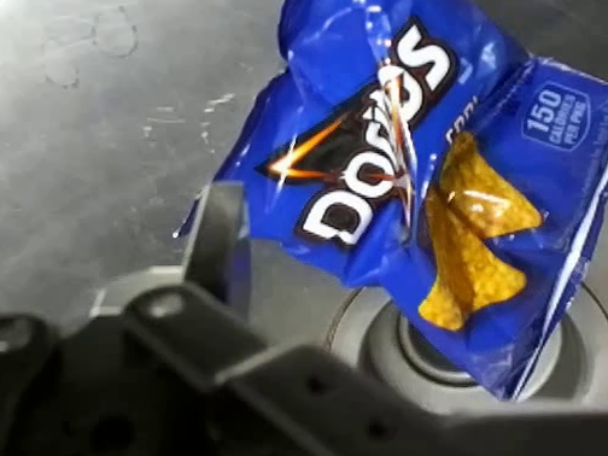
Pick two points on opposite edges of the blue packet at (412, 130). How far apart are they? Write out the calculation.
Actual size ≈ 11.0 cm
Edge pixels: (279, 43), (593, 249)
Size in pixels = sqrt((593 - 279)^2 + (249 - 43)^2) = 376 px
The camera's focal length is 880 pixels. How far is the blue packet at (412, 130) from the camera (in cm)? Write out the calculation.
Distance from the camera = focal length * actual size / size in pixels = 880 * 11.0 / 376 = 25.7 cm
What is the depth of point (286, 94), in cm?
27.0
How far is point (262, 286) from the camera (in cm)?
33.9
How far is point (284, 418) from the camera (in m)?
0.085
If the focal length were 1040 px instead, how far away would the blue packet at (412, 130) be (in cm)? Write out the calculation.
Distance from the camera = focal length * actual size / size in pixels = 1040 * 11.0 / 376 = 30.4 cm
